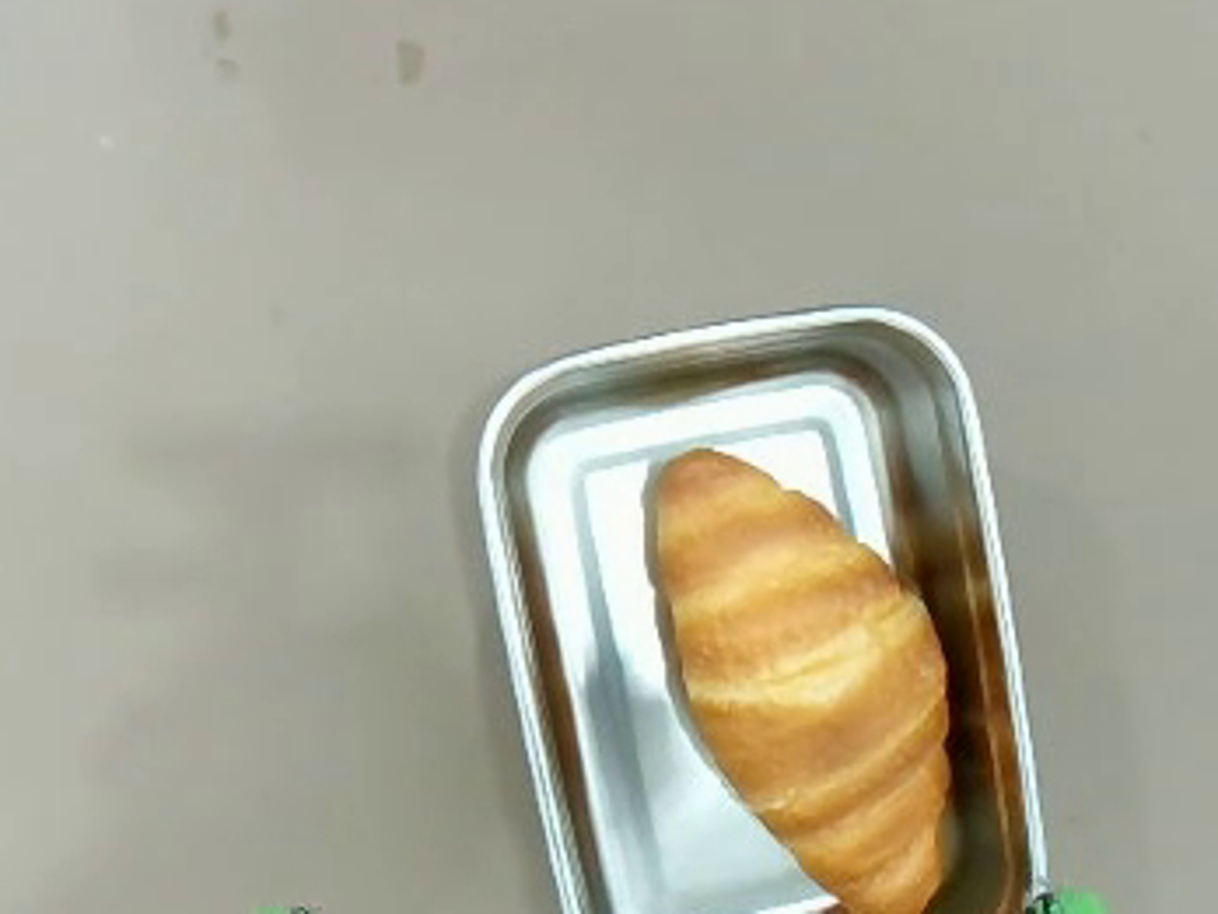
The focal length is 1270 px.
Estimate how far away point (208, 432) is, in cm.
35.2
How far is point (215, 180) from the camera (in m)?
0.346
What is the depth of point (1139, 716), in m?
0.382
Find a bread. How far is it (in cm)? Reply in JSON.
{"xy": [810, 653], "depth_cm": 32.1}
